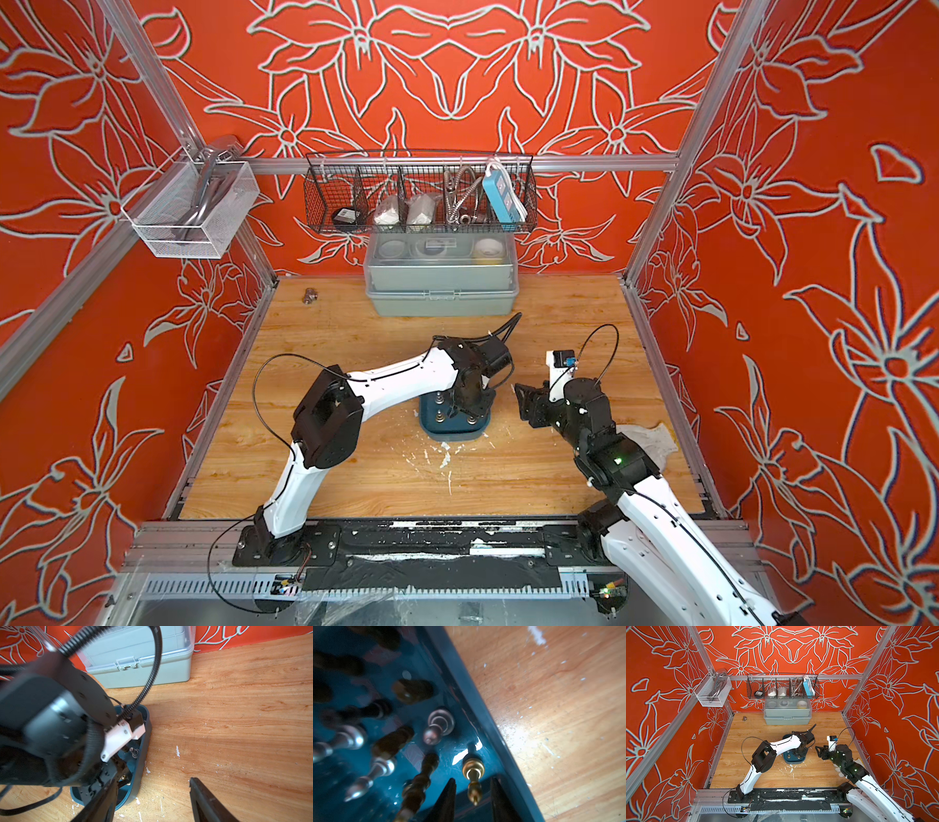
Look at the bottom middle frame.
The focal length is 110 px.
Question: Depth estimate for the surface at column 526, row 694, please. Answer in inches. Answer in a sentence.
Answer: In camera coordinates, the surface at column 526, row 694 has a depth of 4.4 inches.

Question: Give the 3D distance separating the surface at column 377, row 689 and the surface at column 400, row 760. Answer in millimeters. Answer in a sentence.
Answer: Measured point to point, the surface at column 377, row 689 and the surface at column 400, row 760 are 73 millimeters apart.

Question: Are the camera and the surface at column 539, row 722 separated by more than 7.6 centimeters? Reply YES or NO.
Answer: YES

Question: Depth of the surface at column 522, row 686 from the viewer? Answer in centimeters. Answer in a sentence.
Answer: The depth of the surface at column 522, row 686 is 10.9 centimeters.

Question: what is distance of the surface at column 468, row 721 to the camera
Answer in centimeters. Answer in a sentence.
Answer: The range from the camera to the surface at column 468, row 721 is 11.4 centimeters.

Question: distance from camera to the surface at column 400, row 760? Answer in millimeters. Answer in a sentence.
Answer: The surface at column 400, row 760 appears at a camera distance of 125 millimeters.

